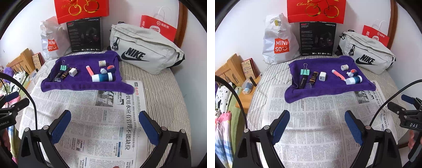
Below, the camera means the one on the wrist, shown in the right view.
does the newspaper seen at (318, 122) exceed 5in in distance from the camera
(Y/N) Y
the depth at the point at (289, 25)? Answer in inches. 11.3in
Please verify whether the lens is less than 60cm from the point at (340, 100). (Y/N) Y
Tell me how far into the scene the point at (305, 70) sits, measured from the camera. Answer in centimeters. 36.3cm
